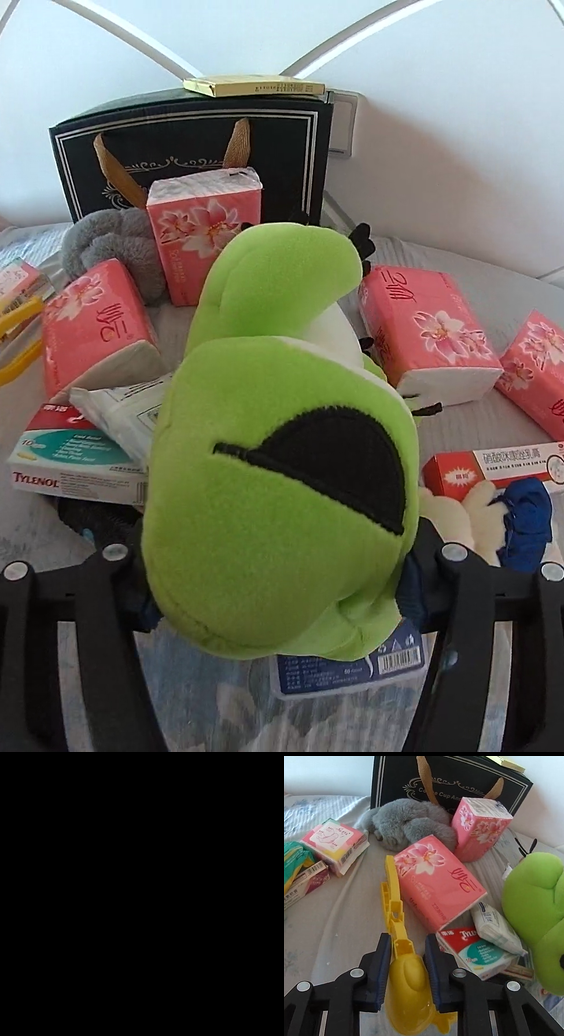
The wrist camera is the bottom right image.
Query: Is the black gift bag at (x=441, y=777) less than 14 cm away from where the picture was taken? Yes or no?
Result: No.
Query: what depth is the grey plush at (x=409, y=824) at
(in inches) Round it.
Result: Around 10 in.
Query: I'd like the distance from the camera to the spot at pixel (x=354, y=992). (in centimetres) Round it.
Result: Looks like 6 cm.
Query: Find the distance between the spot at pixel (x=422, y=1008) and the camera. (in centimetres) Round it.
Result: Its depth is about 8 cm.
